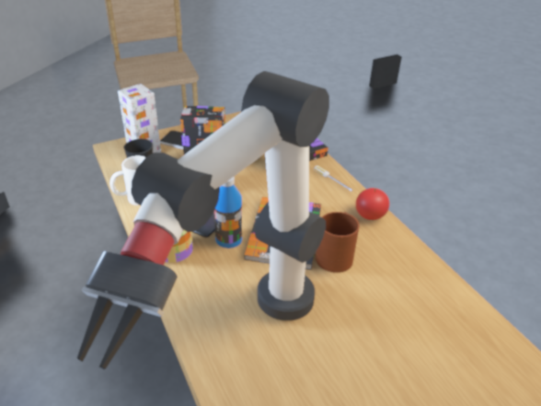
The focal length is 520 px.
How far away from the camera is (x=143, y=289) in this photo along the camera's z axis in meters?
0.63

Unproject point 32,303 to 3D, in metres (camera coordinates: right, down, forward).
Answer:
(-1.018, 0.430, 2.138)

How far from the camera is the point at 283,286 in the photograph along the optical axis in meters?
0.98

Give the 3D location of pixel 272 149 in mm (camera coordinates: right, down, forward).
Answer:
(3, -79, 779)

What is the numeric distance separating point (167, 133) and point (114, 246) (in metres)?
1.08

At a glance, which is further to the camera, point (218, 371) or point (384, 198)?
point (384, 198)

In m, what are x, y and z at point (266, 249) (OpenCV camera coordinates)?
(-0.009, 0.101, 1.145)

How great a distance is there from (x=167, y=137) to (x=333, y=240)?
0.69 meters

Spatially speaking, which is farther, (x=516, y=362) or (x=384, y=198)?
(x=384, y=198)

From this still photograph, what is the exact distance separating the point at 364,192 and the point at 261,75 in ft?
1.84

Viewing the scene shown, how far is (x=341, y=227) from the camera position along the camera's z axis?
113.9cm

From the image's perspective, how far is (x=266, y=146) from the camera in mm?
737

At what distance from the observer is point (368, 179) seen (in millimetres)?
2928

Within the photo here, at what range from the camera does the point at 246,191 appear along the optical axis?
1.34 meters

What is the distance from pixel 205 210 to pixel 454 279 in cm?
62.2

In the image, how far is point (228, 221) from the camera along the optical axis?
1117 millimetres

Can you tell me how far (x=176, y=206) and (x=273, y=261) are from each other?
1.067ft

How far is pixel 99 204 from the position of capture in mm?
2686

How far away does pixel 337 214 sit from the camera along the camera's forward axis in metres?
1.12

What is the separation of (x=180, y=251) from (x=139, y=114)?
1.460ft
